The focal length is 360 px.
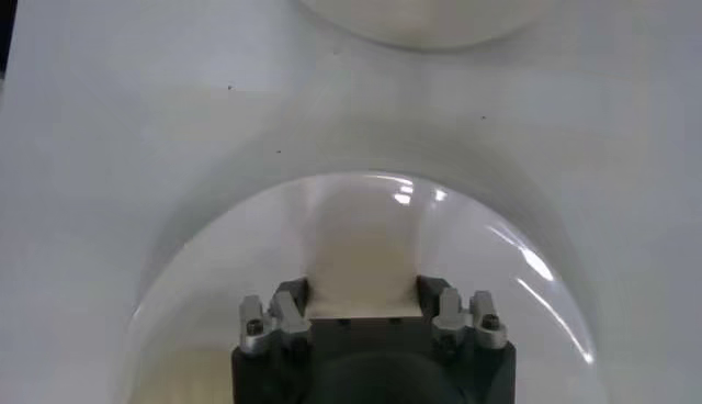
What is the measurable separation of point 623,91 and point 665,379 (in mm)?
214

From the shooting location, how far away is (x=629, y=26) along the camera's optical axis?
27.9cm

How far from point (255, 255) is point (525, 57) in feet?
0.81

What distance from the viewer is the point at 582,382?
9.52 inches

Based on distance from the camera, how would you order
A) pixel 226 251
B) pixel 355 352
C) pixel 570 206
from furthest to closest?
1. pixel 570 206
2. pixel 226 251
3. pixel 355 352

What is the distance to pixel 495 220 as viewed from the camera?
241 mm

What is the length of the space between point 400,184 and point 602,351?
0.19 metres

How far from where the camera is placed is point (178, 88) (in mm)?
263

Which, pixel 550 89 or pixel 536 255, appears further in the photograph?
pixel 550 89

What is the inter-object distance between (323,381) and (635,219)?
0.27 metres

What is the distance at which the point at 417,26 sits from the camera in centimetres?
27.0

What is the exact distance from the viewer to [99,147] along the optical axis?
25.7cm

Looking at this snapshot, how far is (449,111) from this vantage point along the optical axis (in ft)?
0.88

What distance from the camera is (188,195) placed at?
0.26 meters

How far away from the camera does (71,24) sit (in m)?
0.26

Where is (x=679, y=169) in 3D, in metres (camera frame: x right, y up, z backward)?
(0.247, 0.030, -0.271)

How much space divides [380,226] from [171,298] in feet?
0.47

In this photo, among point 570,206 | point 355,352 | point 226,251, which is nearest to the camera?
point 355,352

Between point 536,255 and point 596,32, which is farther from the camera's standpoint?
point 596,32

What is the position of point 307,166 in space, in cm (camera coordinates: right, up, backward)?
(-3.3, 3.1, -26.2)

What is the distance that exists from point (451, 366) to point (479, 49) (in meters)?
0.23

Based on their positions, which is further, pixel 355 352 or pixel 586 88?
pixel 586 88

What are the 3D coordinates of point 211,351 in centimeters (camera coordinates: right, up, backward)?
(-9.6, -9.6, -24.1)
